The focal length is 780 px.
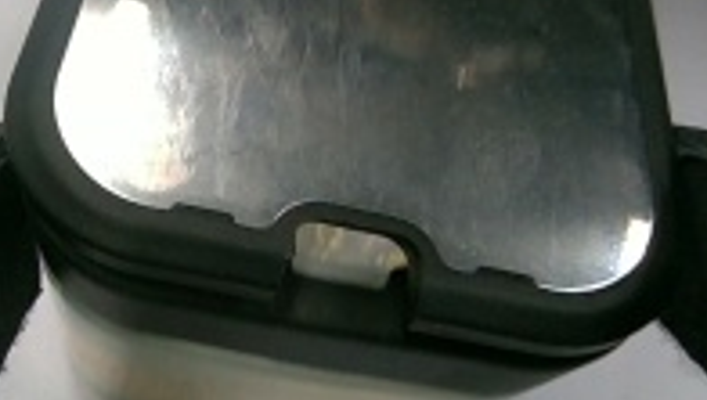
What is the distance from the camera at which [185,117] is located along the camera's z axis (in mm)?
74

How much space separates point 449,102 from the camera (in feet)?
0.265

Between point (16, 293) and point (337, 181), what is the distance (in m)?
0.043

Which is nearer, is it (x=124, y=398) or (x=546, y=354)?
(x=546, y=354)

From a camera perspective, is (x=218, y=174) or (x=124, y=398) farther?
(x=124, y=398)

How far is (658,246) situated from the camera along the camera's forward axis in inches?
3.18

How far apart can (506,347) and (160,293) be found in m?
0.033

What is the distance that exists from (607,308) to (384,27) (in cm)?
3.5

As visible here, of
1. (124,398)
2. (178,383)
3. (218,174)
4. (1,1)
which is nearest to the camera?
(218,174)

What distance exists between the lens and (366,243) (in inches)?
2.93

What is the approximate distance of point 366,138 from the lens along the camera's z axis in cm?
7.7

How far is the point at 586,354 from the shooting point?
79mm

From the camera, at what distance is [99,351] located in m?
0.096

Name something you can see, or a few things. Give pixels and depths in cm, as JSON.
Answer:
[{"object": "shiny lid", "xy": [351, 55], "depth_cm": 8.0}]

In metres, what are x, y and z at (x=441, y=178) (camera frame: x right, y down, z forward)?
(0.008, -0.002, 0.077)

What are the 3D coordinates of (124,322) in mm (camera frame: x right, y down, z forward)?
(-24, 13, 81)

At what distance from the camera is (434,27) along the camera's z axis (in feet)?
0.275
